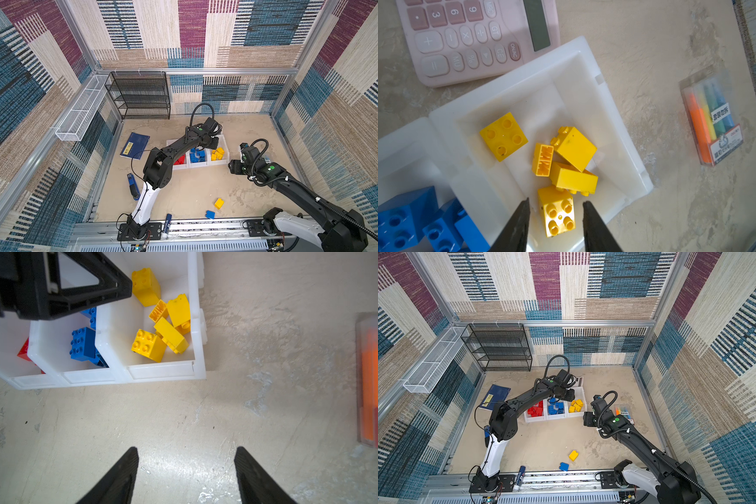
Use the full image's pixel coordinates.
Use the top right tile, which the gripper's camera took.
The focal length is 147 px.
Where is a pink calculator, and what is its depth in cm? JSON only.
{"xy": [468, 41], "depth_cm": 14.4}
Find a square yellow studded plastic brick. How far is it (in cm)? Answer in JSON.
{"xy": [558, 212], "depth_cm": 14.8}
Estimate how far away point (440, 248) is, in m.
0.119
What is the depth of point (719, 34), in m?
0.279
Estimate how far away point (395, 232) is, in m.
0.113
